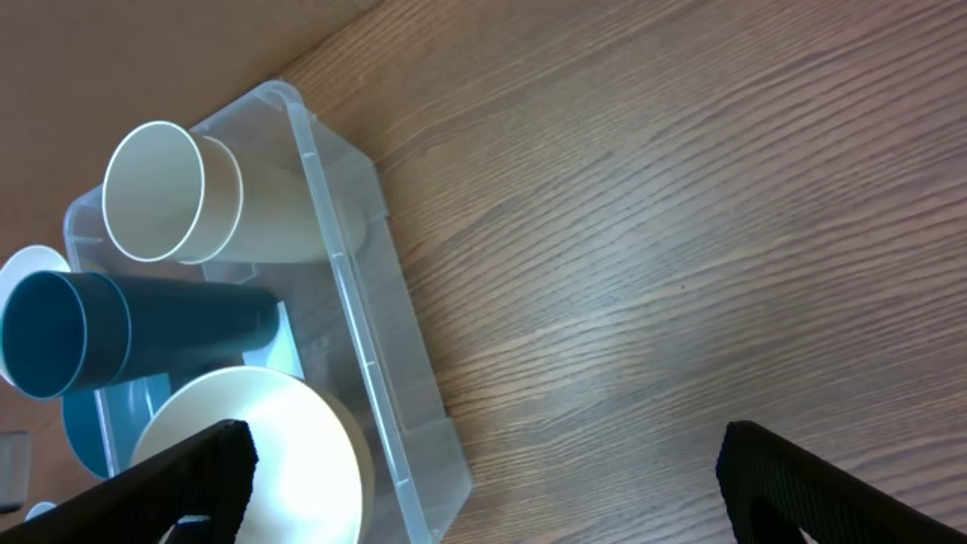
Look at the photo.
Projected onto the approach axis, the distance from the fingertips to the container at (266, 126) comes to 13.4 in.
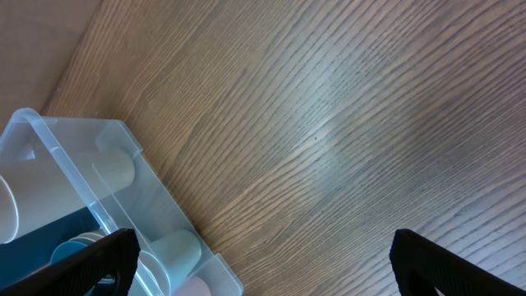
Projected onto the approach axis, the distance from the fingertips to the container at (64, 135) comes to 9.0 in.
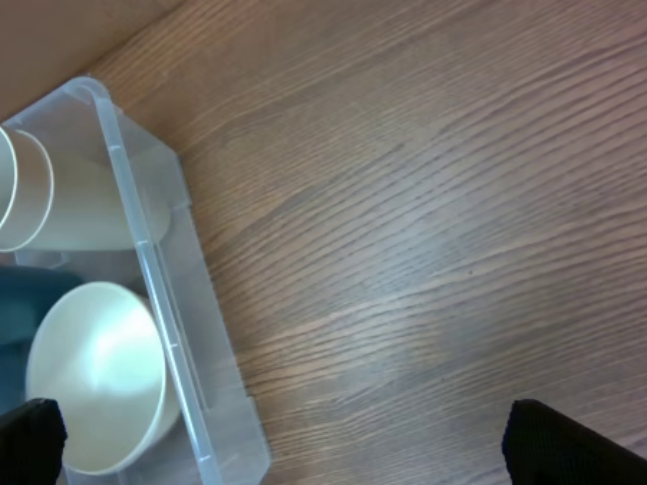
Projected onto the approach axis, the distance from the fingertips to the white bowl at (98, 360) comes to 12.4 in.
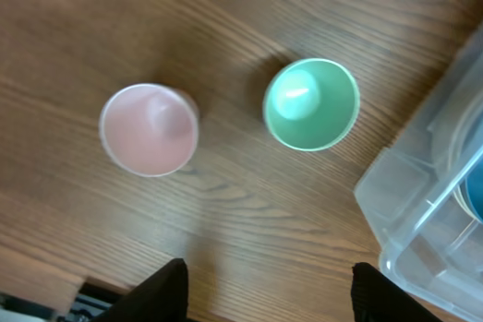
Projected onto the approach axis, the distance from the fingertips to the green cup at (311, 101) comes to 9.8 in.
